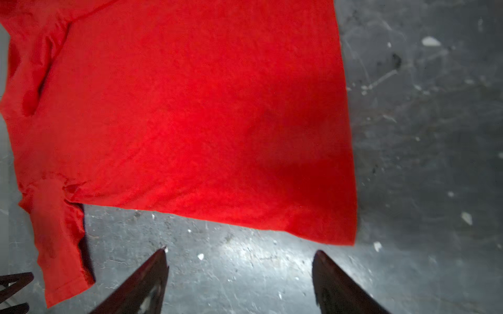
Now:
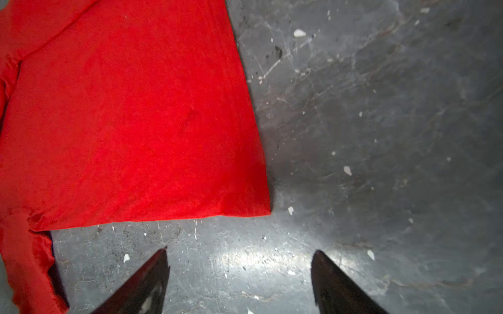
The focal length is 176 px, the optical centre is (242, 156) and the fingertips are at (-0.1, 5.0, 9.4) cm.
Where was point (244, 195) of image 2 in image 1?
[323, 219]
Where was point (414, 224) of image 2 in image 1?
out of view
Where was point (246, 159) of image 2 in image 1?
[331, 179]
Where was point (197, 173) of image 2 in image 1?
[264, 181]
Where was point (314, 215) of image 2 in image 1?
[409, 258]
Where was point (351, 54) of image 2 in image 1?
[501, 79]
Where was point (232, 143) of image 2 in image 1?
[315, 156]
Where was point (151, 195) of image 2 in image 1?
[203, 192]
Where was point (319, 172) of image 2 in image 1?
[426, 212]
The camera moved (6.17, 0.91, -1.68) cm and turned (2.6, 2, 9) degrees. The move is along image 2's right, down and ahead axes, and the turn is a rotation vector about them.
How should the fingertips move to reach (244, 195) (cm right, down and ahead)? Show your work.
In image 1: (323, 219)
Lens distortion: small
With the camera's turn undone = (323, 219) rotated by (-2.6, -2, -9) degrees = (326, 214)
Shift in x = 326 - 244 = 82 px
Pixels from centre = 326 - 242 = 84 px
Depth = (focal length * move right - pixels from centre * move ahead) / shift = (176 * 6.17 - 84 * (-1.68)) / 82 = (1085.92 - (-141.12)) / 82 = 1227.04 / 82 = 15.0 cm
Right of the camera: about 0.1 cm
Down from the camera: about 3.1 cm
From the fingertips = (right, down, depth) - fingertips = (0.1, 3.1, 15.0) - (-0.1, 5.0, 9.4) = (0.2, -1.9, 5.6) cm
Between the fingers? no
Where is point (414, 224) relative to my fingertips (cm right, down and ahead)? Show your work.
In image 1: out of view, so can't triangulate
Estimated depth: about 11.5 cm
Right of the camera: about 11.3 cm
Down from the camera: about 4.1 cm
From the fingertips = (right, down, depth) - fingertips = (11.3, 4.1, 11.5) - (-0.1, 5.0, 9.4) = (11.4, -0.9, 2.1) cm
Between the fingers? no
